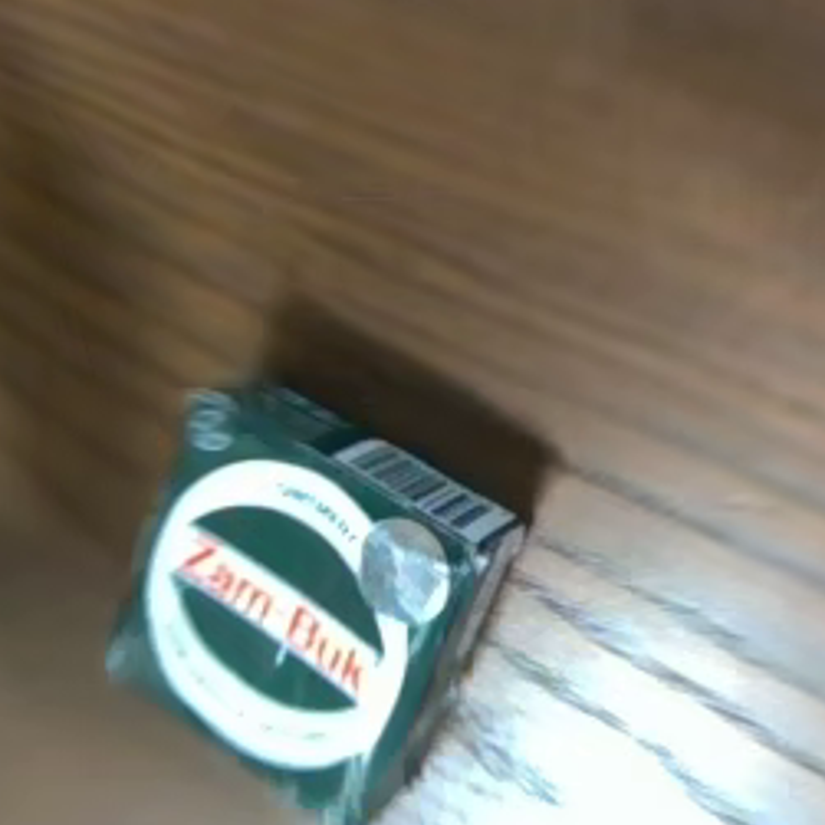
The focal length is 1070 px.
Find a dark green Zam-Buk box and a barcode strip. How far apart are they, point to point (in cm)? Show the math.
Dark green Zam-Buk box: pixel (323, 557), depth ~ 18.9 cm
Barcode strip: pixel (376, 458), depth ~ 19.6 cm
Offset across the image ~ 1.9 cm
Depth offset = 19.6 - 18.9 = 0.7 cm
Straight-line distance = sqrt(offset across the image**2 + depth offset**2) = sqrt(1.9**2 + 0.7**2) = 2.0 cm
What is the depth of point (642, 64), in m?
0.18
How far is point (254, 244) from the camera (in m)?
0.22
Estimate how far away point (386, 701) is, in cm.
18.3
